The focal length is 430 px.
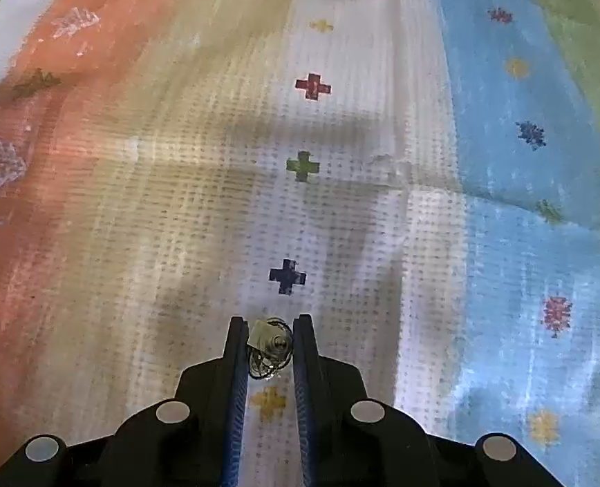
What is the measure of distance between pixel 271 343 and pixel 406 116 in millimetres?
164

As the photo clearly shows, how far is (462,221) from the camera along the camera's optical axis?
20.7 centimetres

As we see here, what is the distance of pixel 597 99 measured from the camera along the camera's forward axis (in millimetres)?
258

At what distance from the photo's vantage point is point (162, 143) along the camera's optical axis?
8.64 inches

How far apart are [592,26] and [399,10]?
222mm

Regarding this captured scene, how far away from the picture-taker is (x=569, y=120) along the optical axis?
9.65 inches

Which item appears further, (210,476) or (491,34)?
(491,34)

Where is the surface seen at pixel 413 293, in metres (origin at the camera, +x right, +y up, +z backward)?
(0.053, -0.023, -0.192)

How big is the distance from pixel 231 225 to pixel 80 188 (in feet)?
0.29

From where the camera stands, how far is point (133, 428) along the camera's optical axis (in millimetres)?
71

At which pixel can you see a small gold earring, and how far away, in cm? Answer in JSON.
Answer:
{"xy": [268, 346], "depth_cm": 12.4}

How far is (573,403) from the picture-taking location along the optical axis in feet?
0.57

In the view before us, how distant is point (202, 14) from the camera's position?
0.27 metres

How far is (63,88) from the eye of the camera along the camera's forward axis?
237mm

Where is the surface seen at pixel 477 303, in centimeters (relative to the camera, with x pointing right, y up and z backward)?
(8.6, -2.9, -19.2)

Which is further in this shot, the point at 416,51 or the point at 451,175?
the point at 416,51

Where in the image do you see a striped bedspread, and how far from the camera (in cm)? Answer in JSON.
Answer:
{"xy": [486, 125], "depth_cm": 23.5}

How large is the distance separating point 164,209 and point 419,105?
15.6cm

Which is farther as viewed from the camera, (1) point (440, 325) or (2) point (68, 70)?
(2) point (68, 70)
